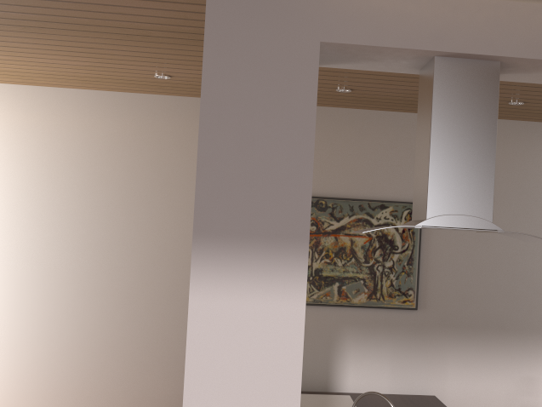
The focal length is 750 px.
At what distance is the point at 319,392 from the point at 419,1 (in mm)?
3513

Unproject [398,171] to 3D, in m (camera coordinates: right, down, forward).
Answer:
(0.95, -0.24, 5.59)

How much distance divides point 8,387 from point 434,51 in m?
4.15

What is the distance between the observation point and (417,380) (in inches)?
218

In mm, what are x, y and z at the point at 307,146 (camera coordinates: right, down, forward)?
(128, -197, 2627)

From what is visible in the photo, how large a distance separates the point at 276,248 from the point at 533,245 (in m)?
3.58

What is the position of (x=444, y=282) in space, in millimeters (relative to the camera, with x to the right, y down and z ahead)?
(1301, 590, 5566)

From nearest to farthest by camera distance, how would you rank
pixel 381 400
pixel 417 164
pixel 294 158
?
1. pixel 294 158
2. pixel 417 164
3. pixel 381 400

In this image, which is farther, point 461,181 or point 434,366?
point 434,366

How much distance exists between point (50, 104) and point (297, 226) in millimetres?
3459

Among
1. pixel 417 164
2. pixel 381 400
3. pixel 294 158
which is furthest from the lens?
pixel 381 400

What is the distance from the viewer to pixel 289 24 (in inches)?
104

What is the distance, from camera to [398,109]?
5.49 metres

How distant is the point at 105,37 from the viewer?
3942mm

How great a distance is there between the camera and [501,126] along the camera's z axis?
5.62 metres

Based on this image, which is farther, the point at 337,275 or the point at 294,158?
the point at 337,275

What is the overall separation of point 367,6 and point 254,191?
761 mm

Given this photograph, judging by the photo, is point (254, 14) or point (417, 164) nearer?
point (254, 14)

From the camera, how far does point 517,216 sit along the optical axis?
5.59 metres

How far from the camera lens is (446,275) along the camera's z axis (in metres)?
5.57

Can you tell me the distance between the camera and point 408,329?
5547 millimetres

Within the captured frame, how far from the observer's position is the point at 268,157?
2622mm

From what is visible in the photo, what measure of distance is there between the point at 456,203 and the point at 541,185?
3215 mm
